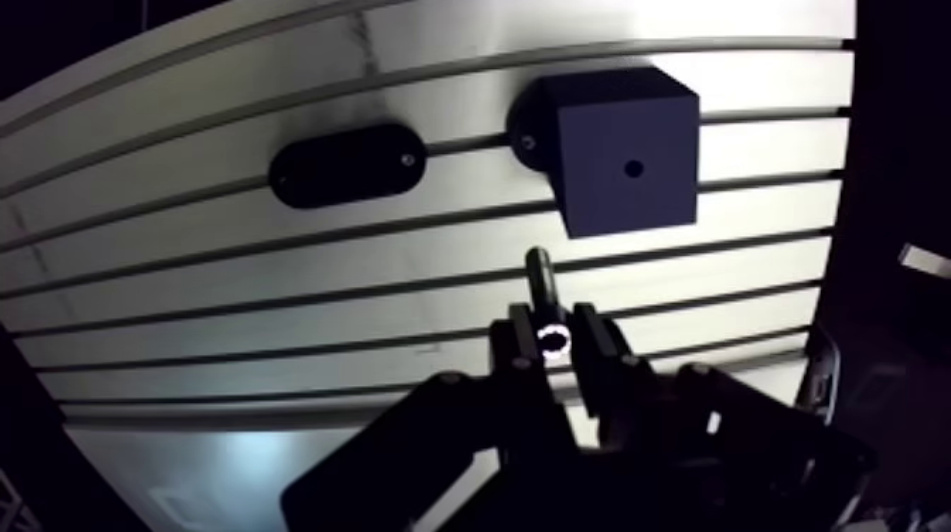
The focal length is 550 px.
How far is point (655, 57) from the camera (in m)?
0.30
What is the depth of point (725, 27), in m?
0.28
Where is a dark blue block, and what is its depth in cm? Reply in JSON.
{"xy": [623, 142], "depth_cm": 25.7}
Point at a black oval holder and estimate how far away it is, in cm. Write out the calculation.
Location: (346, 163)
Edges: (339, 130), (355, 202)
Apparent size = sqrt((355 - 339)^2 + (202 - 130)^2) = 74 px
Real size: about 4.6 cm
Depth = focal length * real size / apparent size = 550 * 4.6 / 74 = 34.2 cm
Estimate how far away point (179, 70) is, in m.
0.30
